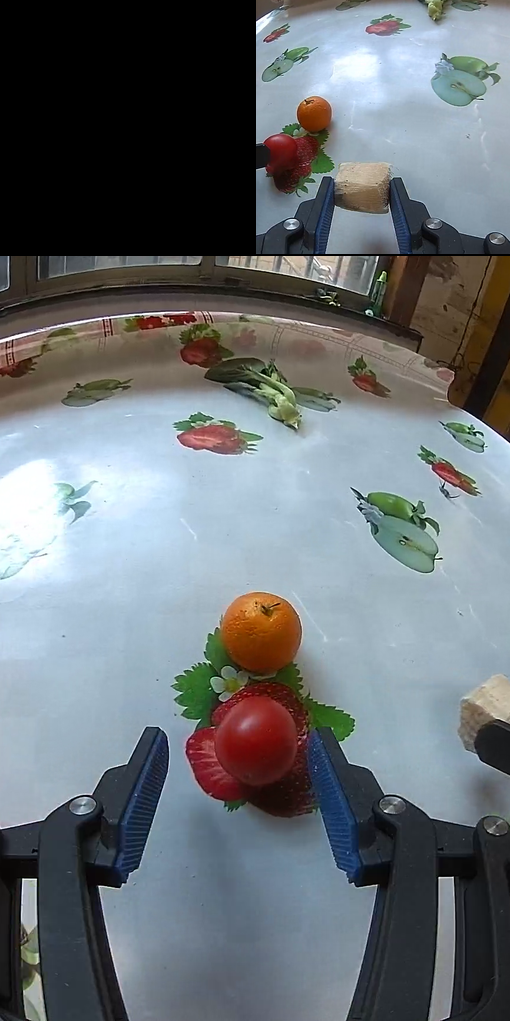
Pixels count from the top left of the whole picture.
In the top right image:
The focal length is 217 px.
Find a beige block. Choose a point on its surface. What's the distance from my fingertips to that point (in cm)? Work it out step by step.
Where the fingertips would meet: pixel (362, 187), depth ≈ 12.9 cm
Beige block: pixel (364, 187), depth ≈ 11.0 cm
Ahead = object depth - fingertip depth = 11.0 - 12.9 = -1.9 cm
Right of the fingertips ≈ 0.1 cm
Down from the fingertips ≈ -0.5 cm
Total distance = √(ahead² + right² + down²) = √((-1.9)² + 0.1² + (-0.5)²) = 2.0 cm
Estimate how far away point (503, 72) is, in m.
0.207
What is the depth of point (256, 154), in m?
0.145
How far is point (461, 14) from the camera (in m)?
0.315
